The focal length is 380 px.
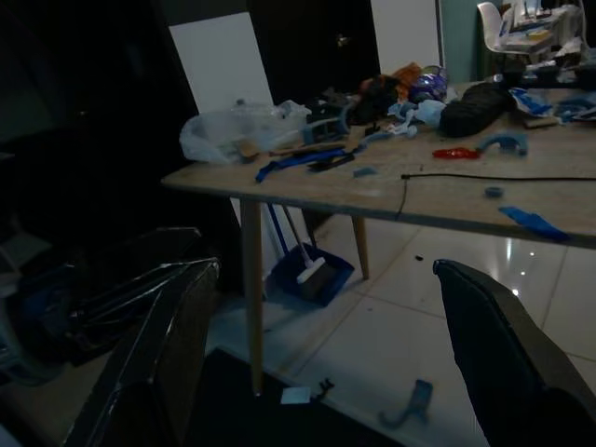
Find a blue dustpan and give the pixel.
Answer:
[339, 276]

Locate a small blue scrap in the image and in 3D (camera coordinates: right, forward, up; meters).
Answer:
[414,400], at (0.301, 0.965, -0.461)

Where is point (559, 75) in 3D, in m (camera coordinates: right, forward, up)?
(0.418, 0.602, 0.229)

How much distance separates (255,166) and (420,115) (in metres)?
0.32

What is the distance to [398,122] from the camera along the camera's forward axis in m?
0.75

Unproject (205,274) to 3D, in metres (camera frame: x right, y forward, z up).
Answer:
(-0.025, 0.106, -0.015)

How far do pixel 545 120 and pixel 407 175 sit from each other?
0.764 feet

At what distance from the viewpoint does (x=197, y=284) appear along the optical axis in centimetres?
9.9

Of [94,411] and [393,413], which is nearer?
[94,411]

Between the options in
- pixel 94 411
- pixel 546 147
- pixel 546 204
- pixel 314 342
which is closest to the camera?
pixel 94 411

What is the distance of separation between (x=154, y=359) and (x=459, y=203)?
41.4 cm

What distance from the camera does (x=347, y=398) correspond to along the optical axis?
40.10 inches

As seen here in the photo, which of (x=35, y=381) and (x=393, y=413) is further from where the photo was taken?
(x=393, y=413)

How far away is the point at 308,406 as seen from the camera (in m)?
1.03

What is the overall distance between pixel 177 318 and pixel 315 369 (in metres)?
1.14

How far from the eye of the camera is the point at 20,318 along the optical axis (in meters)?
0.20

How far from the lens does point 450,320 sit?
10.4cm

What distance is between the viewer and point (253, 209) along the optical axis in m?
0.88

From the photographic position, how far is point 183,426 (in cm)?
7.8

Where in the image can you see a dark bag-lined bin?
(112, 298)
